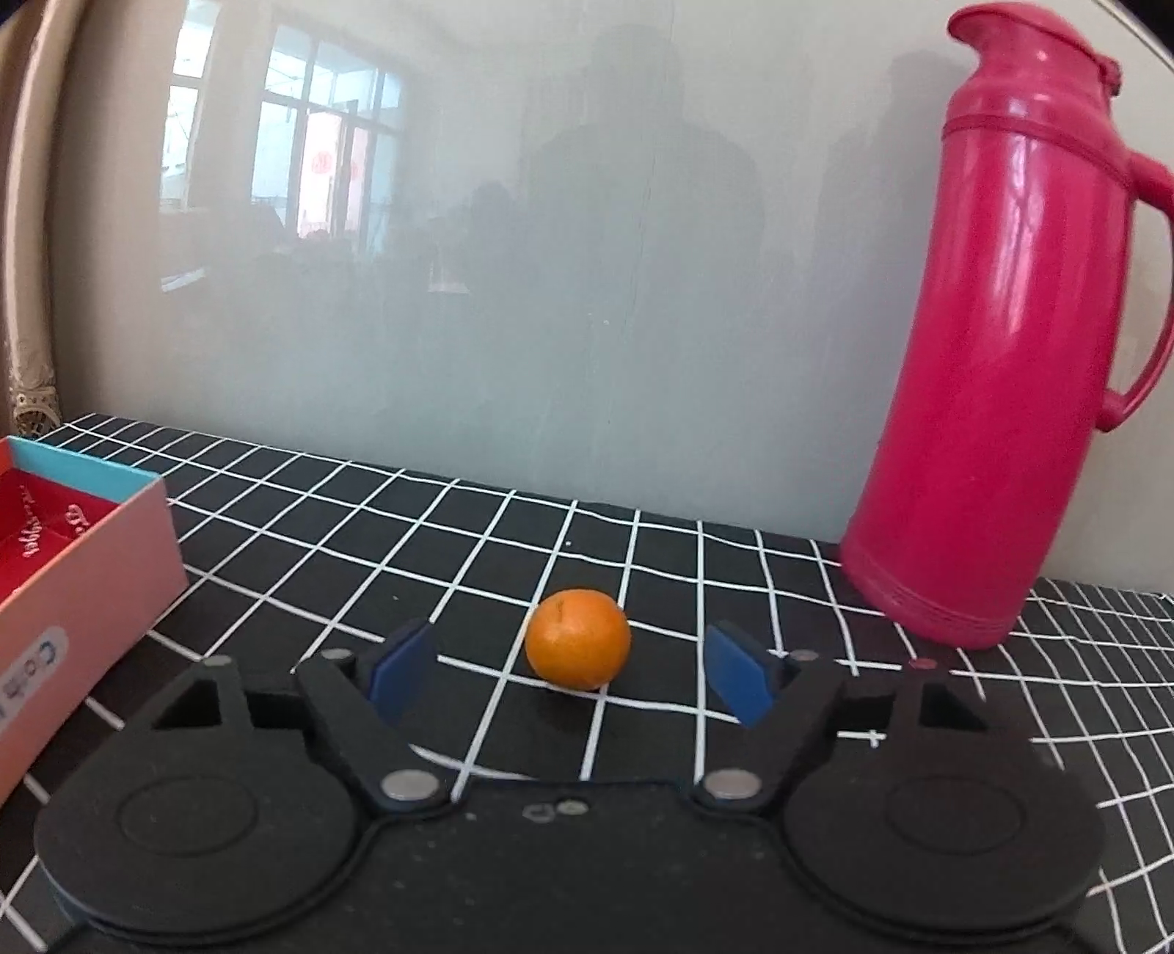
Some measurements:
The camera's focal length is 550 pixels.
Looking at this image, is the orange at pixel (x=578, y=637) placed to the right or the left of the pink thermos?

Left

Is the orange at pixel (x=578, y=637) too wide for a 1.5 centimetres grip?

Yes

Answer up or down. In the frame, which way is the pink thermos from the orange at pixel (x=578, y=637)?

Up

